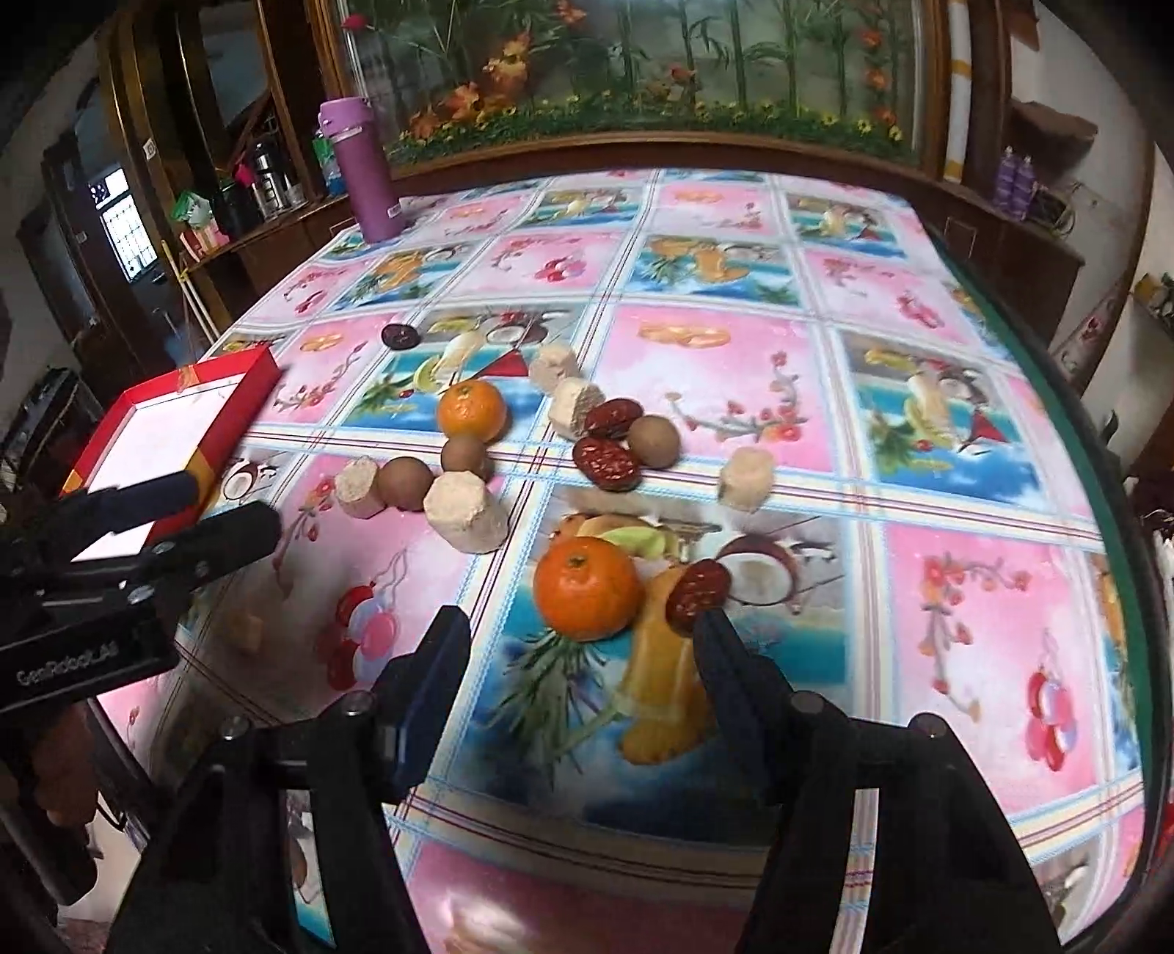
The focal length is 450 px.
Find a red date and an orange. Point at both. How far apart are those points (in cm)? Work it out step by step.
Red date: at (703, 588), depth ≈ 13.9 cm
Orange: at (588, 591), depth ≈ 13.0 cm
Difference in the image plane ≈ 3.7 cm
Depth difference = 13.9 - 13.0 = 0.9 cm
Total distance = sqrt(difference in the image plane^2 + depth difference^2) = sqrt(3.7^2 + 0.9^2) = 3.8 cm
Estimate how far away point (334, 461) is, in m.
0.221
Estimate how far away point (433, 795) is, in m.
0.116
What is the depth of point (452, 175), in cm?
107.4
